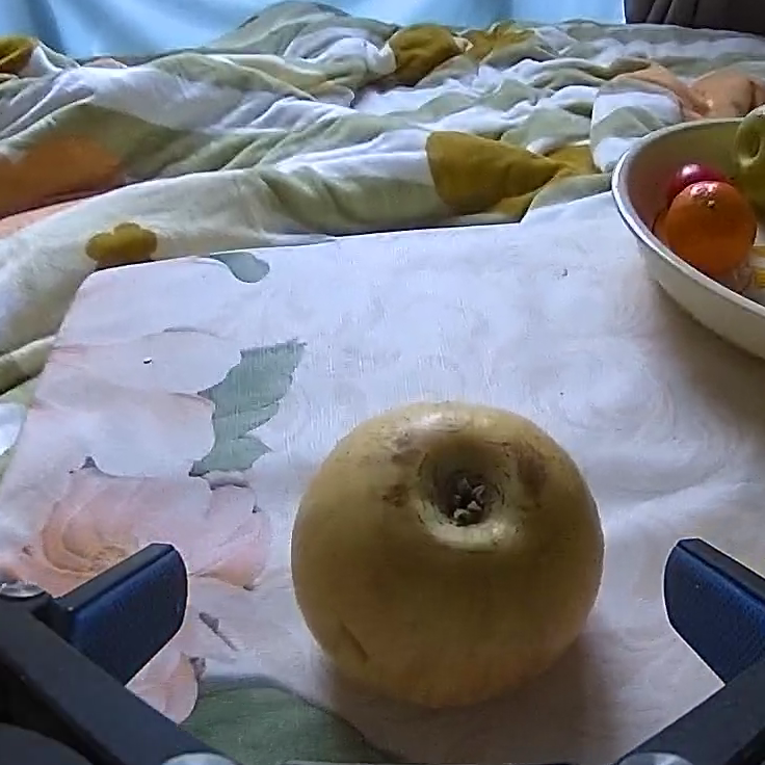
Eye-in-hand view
A gripper closing on the yellowish fruit @ (446, 532) needs an opening of about 2.6 inches.
